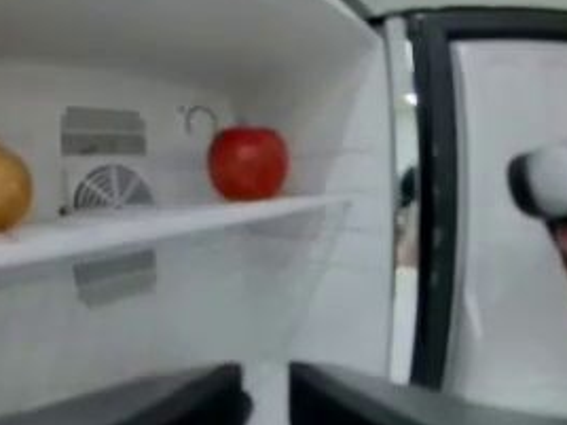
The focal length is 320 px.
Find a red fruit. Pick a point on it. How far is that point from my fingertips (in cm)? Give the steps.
Where the fingertips would meet: at (281, 354), depth ~ 11.0 cm
Red fruit: at (246, 159), depth ~ 27.6 cm
Forward = object depth - fingertip depth = 27.6 - 11.0 = 16.6 cm
Right of the fingertips ~ -2.0 cm
Down from the fingertips ~ -9.6 cm
Total distance = sqrt(forward**2 + right**2 + down**2) = sqrt(16.6**2 + (-2.0)**2 + (-9.6)**2) = 19.3 cm
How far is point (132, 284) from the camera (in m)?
0.32
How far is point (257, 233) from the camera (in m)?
0.41
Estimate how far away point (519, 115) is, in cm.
23.7
